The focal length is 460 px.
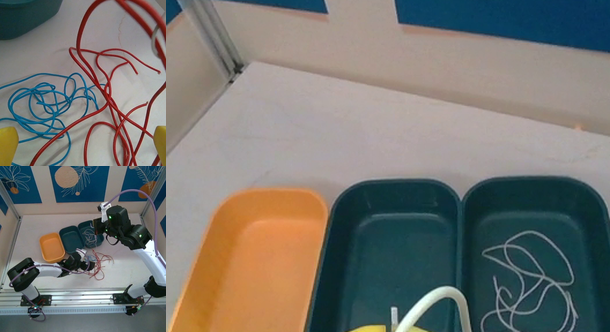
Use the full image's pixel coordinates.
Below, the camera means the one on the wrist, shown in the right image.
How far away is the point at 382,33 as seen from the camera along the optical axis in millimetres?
710

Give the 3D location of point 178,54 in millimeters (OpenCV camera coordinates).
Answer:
(-384, -204, 833)

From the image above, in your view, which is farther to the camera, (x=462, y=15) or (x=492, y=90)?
(x=492, y=90)

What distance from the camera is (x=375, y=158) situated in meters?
0.695

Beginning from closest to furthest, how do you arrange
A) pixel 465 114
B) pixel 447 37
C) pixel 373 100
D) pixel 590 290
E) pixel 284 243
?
pixel 590 290 → pixel 284 243 → pixel 447 37 → pixel 465 114 → pixel 373 100

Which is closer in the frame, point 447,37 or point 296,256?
point 296,256

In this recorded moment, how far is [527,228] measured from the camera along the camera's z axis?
575 millimetres

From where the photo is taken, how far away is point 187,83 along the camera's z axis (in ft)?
2.839

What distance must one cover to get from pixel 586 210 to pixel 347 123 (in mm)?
388

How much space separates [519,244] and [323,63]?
0.480 meters

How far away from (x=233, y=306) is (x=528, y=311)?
365mm

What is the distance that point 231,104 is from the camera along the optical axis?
2.736 ft

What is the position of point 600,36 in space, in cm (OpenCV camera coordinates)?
(25.8, -15.8, 55.9)

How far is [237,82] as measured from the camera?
34.35 inches

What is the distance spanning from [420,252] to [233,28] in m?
0.578

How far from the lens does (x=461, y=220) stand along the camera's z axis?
52.2cm

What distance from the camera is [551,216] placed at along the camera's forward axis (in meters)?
0.577

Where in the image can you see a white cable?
(438, 293)
